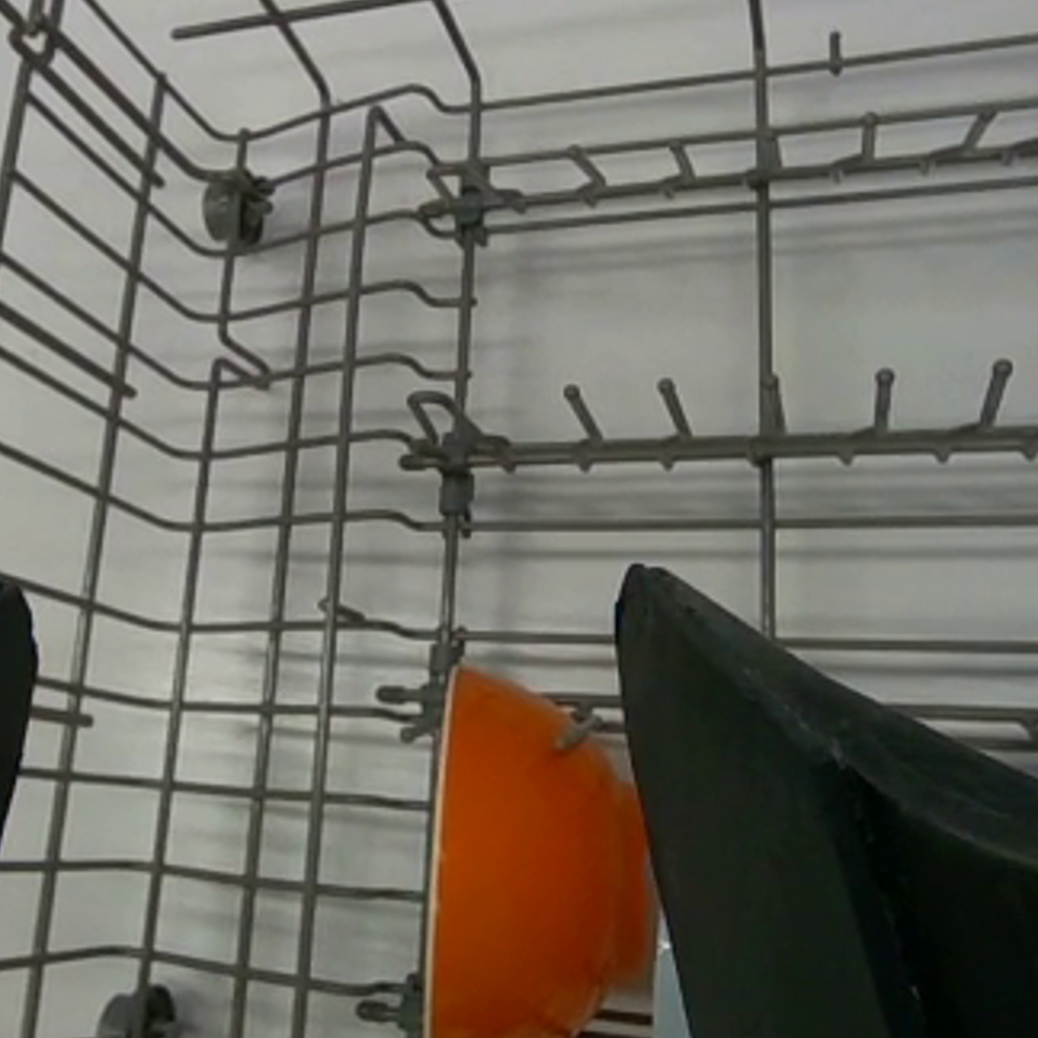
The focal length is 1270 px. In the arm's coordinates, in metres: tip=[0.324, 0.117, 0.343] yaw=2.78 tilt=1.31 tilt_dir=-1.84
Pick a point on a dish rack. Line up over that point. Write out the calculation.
Dish rack: at (786, 184)
Spot straight below the gripper: (693, 845)
Gap right in the picture ≈ 0.062 m
Gap up in the picture ≈ 0.230 m
Picture right, in the arm's axes = (cos(yaw), sin(yaw)) = (cos(2.78), sin(2.78)) = (-0.935, 0.354)
Picture up, in the arm's axes = (-sin(yaw), cos(yaw)) = (-0.354, -0.935)
Move = gap right · picture right + gap up · picture up = 0.062 · (-0.935, 0.354) + 0.230 · (-0.354, -0.935) = (-0.139, -0.193) m
Goal = tip + move = (0.324, 0.117) + (-0.139, -0.193) = (0.185, -0.076) m
Length of the move = √((-0.139)² + (-0.193)²) = 0.238 m
Lined up already (within 0.02 m)? 0.238 ≥ 0.02, so no
